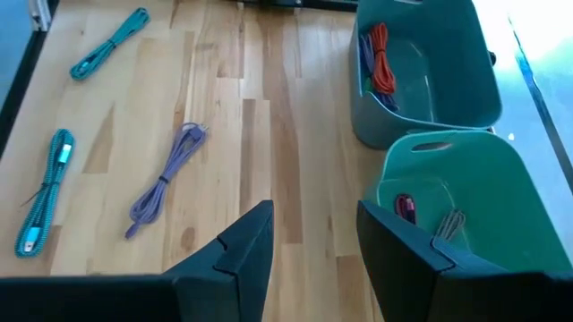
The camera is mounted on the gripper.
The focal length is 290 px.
By how much should the gripper move forward to bring its tips level with the teal bin at (457, 168)? 30.5 cm
Should the end effector go left or right so it's aligned with the teal bin at (457, 168)? Right
